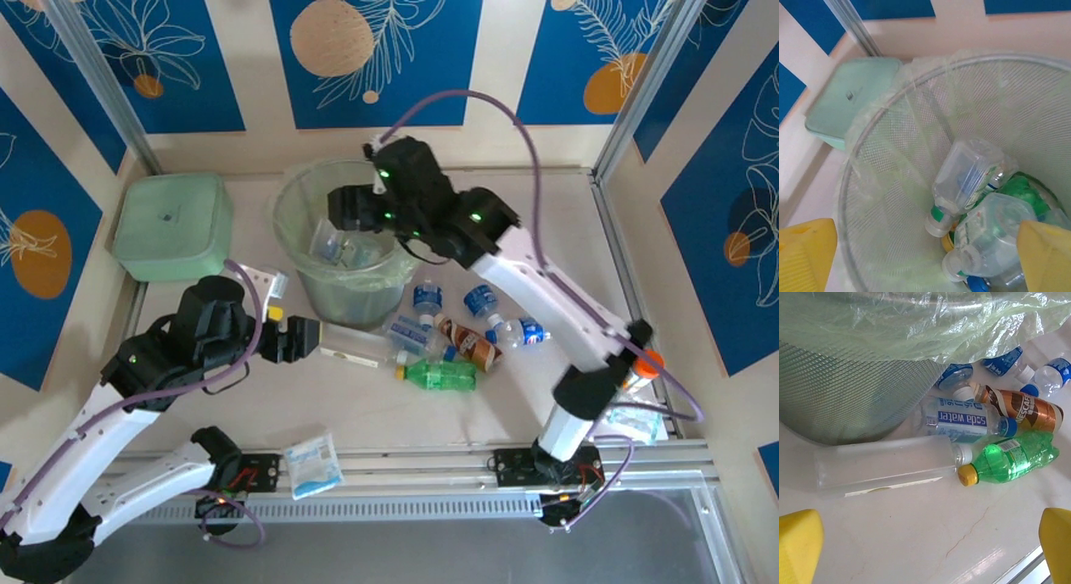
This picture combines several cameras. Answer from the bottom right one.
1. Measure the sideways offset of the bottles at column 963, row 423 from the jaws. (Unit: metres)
0.048 m to the right.
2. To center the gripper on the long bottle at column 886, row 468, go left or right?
Left.
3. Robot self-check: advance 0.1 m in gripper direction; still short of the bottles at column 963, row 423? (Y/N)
Y.
